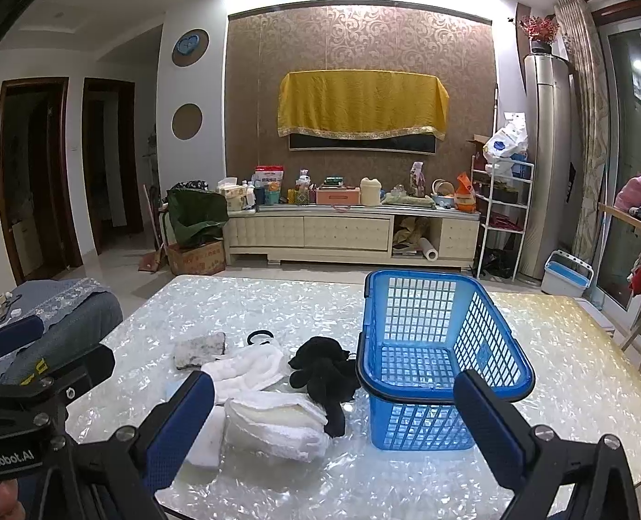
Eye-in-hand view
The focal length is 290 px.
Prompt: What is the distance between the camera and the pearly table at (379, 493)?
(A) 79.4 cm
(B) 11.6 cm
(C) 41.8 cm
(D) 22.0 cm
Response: (D)

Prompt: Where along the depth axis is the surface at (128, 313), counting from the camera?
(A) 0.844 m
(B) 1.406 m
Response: (B)

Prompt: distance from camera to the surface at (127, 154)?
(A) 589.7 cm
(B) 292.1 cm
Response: (B)

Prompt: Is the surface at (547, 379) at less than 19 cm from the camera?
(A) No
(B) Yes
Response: (A)

